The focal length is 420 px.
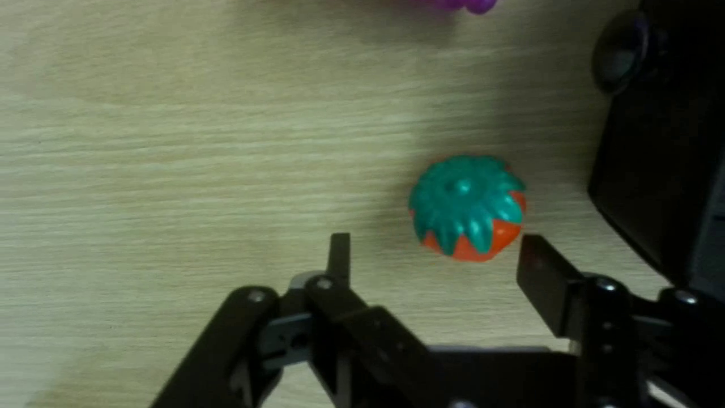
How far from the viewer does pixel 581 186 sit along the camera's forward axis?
188 mm

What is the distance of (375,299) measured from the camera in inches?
9.11

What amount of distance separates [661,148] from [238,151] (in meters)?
0.17

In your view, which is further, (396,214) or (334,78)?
(396,214)

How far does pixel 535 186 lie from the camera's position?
0.19m

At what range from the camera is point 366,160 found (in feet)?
0.64

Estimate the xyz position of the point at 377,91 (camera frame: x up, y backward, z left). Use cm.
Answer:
(5.0, -18.0, -0.6)

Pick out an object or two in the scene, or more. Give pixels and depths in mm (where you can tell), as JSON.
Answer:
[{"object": "strawberry plush", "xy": [468, 207], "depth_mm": 165}, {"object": "grape", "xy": [480, 5]}, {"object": "black box", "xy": [645, 187], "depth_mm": 127}]

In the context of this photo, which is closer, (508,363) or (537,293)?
(508,363)

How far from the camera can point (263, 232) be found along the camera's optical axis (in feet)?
0.72

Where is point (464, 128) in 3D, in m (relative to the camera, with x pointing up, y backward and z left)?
(0.034, -0.183, -0.045)

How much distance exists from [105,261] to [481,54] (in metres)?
0.23

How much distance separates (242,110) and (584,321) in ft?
0.52

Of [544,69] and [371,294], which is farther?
[371,294]

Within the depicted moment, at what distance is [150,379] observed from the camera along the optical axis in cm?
28.4

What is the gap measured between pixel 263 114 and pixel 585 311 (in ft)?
0.49

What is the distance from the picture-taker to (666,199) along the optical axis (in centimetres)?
11.5

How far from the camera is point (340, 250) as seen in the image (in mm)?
144
